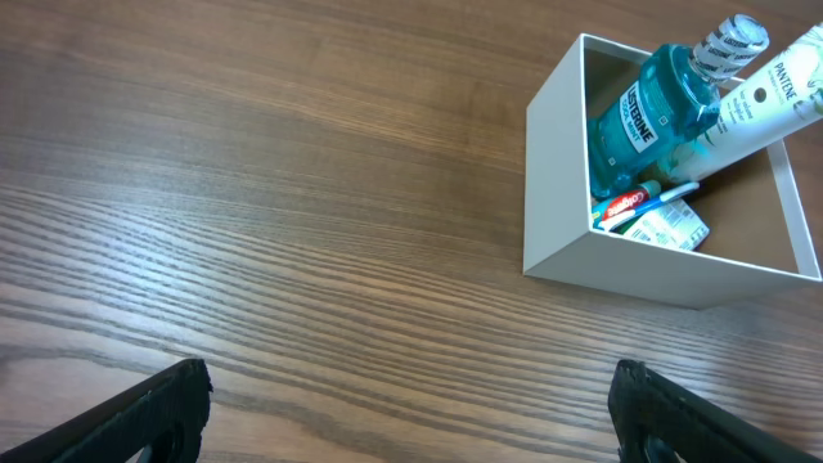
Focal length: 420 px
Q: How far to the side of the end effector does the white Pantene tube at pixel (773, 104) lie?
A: I'd say 27.1 cm to the right.
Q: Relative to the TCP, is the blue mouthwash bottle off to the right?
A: Yep.
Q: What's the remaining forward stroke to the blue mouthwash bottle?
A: Approximately 24.8 cm.
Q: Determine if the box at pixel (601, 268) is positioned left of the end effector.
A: Nope.
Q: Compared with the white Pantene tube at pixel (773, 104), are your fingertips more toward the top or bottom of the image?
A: The fingertips are closer to the bottom edge than the white Pantene tube at pixel (773, 104).
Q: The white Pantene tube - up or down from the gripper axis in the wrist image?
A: Nudge it up.
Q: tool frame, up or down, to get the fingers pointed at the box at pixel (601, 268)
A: You'd move down.
